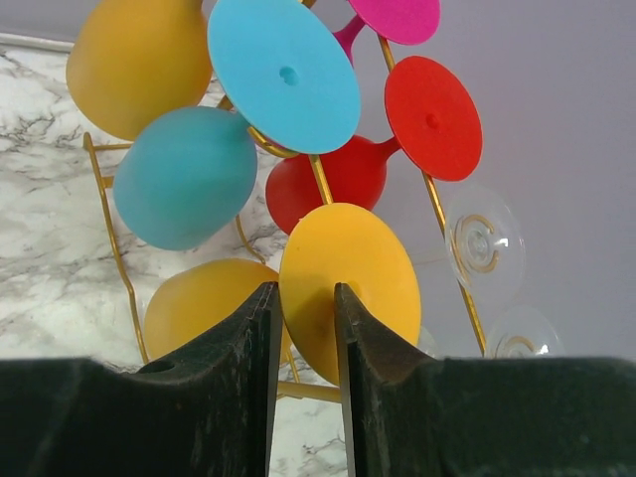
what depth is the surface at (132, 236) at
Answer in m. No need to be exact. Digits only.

0.44

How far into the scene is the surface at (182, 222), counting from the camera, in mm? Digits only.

236

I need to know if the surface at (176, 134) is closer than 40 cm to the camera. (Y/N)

Y

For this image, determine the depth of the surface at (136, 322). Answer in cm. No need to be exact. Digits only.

41

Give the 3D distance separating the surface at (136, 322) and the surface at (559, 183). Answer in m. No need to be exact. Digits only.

0.44

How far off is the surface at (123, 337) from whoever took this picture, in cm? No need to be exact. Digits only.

41

